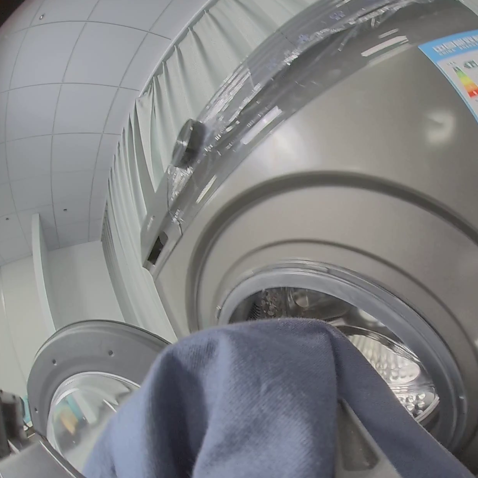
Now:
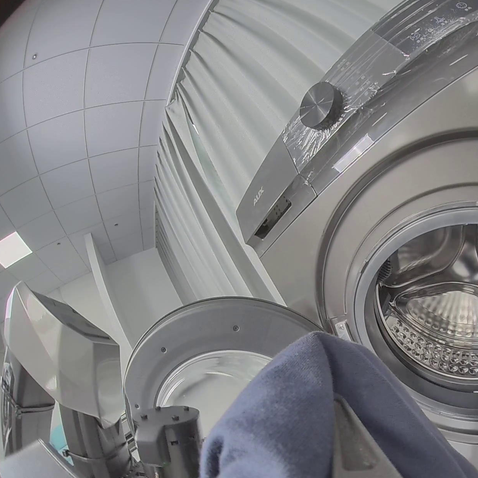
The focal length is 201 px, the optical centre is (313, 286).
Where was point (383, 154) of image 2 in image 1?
[224, 202]
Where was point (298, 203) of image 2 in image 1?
[172, 238]
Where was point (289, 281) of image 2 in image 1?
[173, 312]
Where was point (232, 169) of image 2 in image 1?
hidden
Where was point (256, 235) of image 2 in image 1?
[149, 260]
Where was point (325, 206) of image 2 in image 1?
[188, 246]
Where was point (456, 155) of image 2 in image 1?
[290, 206]
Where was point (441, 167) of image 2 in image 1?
[276, 218]
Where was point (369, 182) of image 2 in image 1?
[219, 228]
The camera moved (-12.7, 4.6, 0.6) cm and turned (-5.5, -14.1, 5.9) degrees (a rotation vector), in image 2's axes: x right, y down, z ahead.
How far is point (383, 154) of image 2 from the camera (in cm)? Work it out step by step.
Match in image 1: (224, 202)
Lens distortion: too large to triangulate
Depth by eye ≈ 18.5 cm
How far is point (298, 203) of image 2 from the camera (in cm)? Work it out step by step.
Match in image 1: (172, 238)
Lens distortion: too large to triangulate
Depth by eye ≈ 28.7 cm
